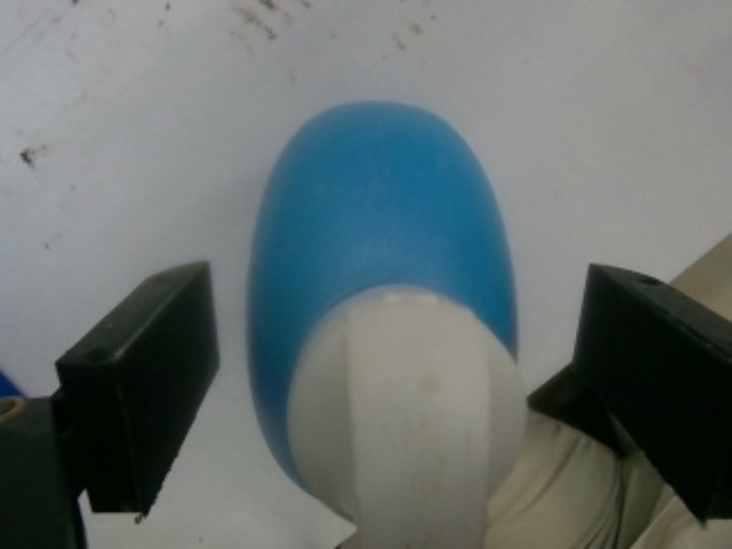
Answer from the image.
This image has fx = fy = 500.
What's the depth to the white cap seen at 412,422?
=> 5.9 cm
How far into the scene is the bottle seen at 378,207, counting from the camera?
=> 8.4 cm
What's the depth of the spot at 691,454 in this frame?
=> 7.6 cm
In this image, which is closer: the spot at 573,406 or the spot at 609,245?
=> the spot at 609,245
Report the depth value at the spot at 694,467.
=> 7.6 cm
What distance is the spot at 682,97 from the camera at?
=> 25.2 cm
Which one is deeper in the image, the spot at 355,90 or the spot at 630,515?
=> the spot at 630,515
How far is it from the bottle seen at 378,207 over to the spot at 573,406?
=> 45.8 cm
